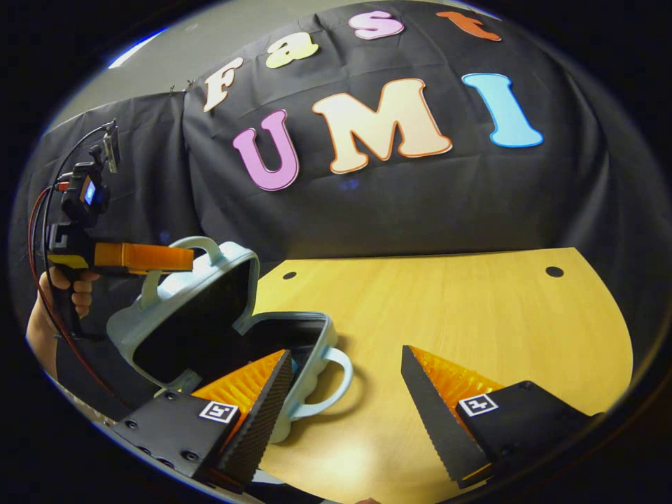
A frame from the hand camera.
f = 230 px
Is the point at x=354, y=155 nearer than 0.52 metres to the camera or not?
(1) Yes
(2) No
2
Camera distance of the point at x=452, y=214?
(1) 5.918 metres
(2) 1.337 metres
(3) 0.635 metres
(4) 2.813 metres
3
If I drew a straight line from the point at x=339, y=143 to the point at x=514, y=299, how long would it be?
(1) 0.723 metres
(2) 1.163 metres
1
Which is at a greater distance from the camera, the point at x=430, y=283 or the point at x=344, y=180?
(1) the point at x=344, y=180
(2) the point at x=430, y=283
1
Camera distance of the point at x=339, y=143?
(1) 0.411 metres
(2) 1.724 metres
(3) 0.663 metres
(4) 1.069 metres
3
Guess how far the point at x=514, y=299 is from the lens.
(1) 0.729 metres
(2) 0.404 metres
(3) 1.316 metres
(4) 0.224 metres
2
